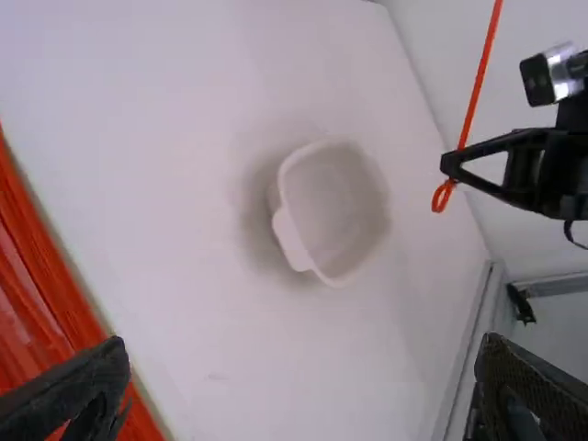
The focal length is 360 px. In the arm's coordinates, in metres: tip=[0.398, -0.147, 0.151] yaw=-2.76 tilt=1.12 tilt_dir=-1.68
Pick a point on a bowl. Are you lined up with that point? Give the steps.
Bowl: at (326, 216)
Spot straight below the gripper: (86, 380)
Error right in the image: about 0.224 m
Error up in the image: about 0.193 m
Image right, in the arm's axes = (cos(yaw), sin(yaw)) = (cos(-2.76), sin(-2.76)) = (-0.928, -0.372)
Image up, in the arm's axes = (-sin(yaw), cos(yaw)) = (0.372, -0.928)
Move = error right * image right + error up * image up = 0.224 * (-0.928, -0.372) + 0.193 * (0.372, -0.928) = (-0.136, -0.262) m
Goal = tip + move = (0.398, -0.147) + (-0.136, -0.262) = (0.262, -0.409) m
Length of the move = sqrt((-0.136)^2 + (-0.262)^2) = 0.295 m
Lined up (within 0.02 m)? 0.295 >= 0.02, so no
